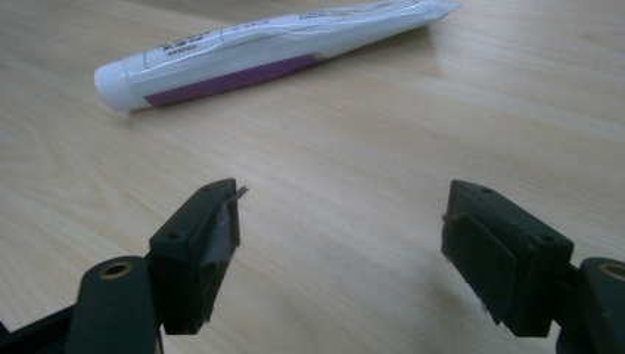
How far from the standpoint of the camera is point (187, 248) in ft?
0.211

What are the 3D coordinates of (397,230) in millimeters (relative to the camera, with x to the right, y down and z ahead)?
(35, 22, 131)

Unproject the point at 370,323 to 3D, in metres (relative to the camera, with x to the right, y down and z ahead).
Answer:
(0.022, 0.053, 0.116)

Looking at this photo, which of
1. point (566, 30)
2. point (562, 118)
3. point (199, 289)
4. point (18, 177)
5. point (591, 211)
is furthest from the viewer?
point (18, 177)

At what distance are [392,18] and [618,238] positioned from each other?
0.438ft

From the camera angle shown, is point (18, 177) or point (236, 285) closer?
point (236, 285)

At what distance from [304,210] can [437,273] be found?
0.196 feet

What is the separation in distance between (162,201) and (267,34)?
0.334ft

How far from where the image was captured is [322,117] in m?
0.168

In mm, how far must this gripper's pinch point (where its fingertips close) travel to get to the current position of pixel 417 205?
42

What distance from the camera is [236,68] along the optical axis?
176mm

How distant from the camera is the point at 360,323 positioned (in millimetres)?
116

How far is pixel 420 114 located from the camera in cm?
15.7

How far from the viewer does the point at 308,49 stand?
17.1 centimetres

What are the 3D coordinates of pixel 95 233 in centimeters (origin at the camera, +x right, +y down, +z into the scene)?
(-10.8, 2.8, 15.8)

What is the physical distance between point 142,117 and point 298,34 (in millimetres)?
108

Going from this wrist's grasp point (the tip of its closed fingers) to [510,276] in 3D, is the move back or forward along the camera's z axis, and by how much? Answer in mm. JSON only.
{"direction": "back", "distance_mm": 43}

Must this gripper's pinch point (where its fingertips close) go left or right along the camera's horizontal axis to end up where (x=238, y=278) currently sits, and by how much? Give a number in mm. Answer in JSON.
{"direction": "left", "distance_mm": 40}

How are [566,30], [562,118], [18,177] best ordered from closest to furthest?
[562,118], [566,30], [18,177]

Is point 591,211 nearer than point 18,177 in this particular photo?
Yes

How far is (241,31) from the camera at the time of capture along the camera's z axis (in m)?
0.169

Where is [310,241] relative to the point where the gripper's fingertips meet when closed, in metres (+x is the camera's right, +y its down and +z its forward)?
(-0.009, 0.018, 0.023)

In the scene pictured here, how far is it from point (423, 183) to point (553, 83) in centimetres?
8.2

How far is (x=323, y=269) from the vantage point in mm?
129

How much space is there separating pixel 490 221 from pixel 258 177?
10.6 cm

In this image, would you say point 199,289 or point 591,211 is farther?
point 591,211

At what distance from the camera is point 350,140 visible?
0.157 m
